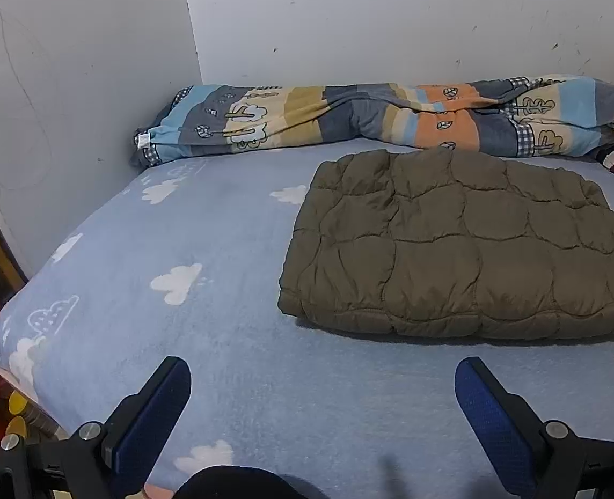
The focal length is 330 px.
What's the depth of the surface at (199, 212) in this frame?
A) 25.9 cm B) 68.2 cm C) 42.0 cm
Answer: B) 68.2 cm
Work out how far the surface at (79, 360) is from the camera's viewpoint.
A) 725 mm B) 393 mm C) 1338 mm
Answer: B) 393 mm
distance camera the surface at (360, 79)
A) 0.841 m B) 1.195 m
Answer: B) 1.195 m
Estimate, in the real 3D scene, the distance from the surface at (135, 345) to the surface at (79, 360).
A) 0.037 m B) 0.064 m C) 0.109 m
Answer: C) 0.109 m
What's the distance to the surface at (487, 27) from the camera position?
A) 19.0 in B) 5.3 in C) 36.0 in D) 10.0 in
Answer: C) 36.0 in
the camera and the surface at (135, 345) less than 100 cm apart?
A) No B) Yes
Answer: B) Yes
